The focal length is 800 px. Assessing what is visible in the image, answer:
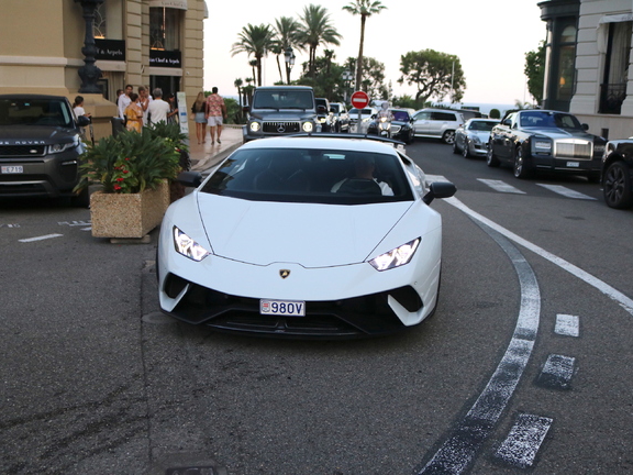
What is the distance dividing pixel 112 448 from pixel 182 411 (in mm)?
543

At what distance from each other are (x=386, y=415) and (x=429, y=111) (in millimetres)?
37839

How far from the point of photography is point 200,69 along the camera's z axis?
118ft

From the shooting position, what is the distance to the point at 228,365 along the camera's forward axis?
16.5ft

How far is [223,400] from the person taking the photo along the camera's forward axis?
14.6 feet

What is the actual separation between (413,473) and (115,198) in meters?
6.54

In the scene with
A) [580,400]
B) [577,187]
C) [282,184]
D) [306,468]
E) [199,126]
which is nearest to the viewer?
[306,468]

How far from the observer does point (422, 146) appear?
119 ft

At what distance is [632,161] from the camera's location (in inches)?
540

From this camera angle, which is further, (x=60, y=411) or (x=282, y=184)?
(x=282, y=184)

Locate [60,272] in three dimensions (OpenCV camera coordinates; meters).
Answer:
(-2.47, 0.33, 7.75)

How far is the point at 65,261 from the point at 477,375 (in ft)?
16.3

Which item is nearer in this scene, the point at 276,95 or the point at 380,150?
the point at 380,150

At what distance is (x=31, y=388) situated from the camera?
455 centimetres

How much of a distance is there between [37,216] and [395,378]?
8263mm

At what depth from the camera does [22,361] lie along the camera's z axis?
16.5 feet

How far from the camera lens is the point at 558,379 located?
4.93 meters

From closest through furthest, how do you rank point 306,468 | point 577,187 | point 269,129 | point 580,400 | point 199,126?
point 306,468 → point 580,400 → point 577,187 → point 269,129 → point 199,126

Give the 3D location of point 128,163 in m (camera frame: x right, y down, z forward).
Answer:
(-2.28, -0.90, 9.72)

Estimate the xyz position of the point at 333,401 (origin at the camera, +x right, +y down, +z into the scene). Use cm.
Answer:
(9, 91, 448)

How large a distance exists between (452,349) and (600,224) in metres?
7.64

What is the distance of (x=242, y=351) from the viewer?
5.32 metres

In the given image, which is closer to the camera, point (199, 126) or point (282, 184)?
point (282, 184)
